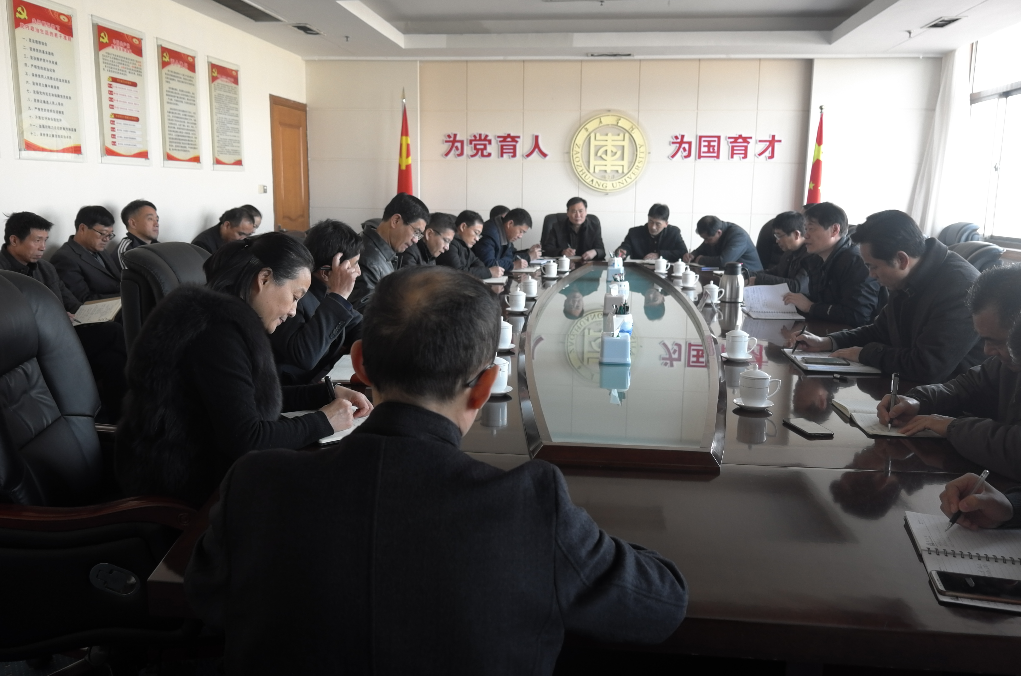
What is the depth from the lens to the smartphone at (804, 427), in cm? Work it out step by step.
Edges: (786, 418), (829, 439)
Real size across the view ≈ 13.0 cm
Size in the image = √((829 − 786)² + (439 − 418)²) = 48 px
Focal length ≈ 790 px
Depth = focal length × real size / size in the image = 790 × 13.0 / 48 = 214.0 cm
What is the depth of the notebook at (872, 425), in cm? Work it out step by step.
Edges: (831, 402), (941, 436)
Real size across the view ≈ 30.8 cm
Size in the image = √((941 − 831)² + (436 − 402)²) = 115 px
Depth = focal length × real size / size in the image = 790 × 30.8 / 115 = 211.6 cm
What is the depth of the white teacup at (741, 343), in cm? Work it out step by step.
Edges: (725, 344), (756, 344)
Real size across the view ≈ 11.5 cm
Size in the image = 756 − 725 = 31 px
Depth = focal length × real size / size in the image = 790 × 11.5 / 31 = 293.1 cm
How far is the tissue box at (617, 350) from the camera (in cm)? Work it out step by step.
Edges: (621, 332), (621, 364)
Real size across the view ≈ 11.5 cm
Size in the image = 364 − 332 = 32 px
Depth = focal length × real size / size in the image = 790 × 11.5 / 32 = 283.9 cm
